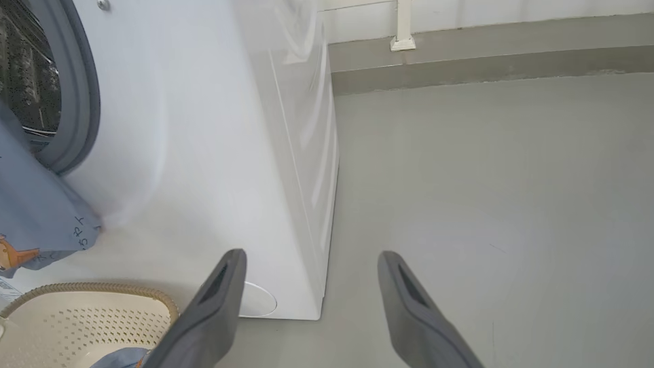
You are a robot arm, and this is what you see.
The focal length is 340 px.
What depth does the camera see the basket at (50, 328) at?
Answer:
around 0.437 meters
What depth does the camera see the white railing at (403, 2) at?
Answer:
around 0.942 meters
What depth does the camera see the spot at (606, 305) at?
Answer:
around 0.457 meters
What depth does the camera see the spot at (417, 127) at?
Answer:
around 0.845 meters
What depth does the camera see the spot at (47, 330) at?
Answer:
around 0.434 meters
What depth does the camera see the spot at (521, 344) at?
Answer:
around 0.430 meters
